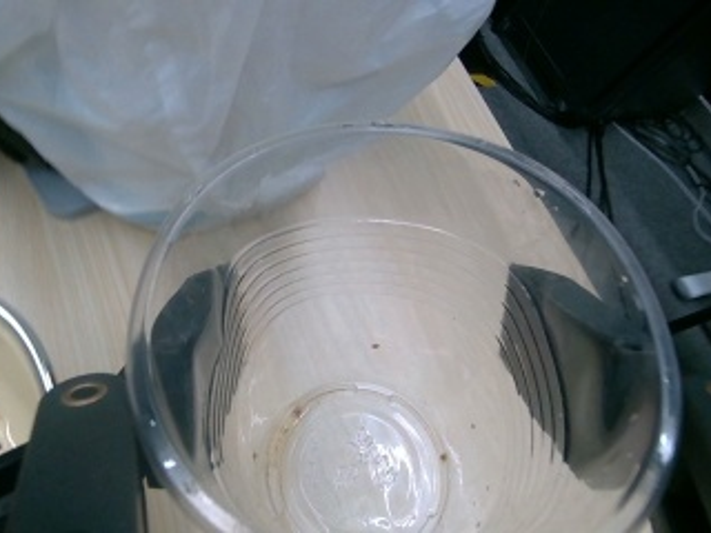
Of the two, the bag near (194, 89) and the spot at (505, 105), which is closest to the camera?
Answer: bag near (194, 89)
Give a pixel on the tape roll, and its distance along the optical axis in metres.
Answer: Not in the image.
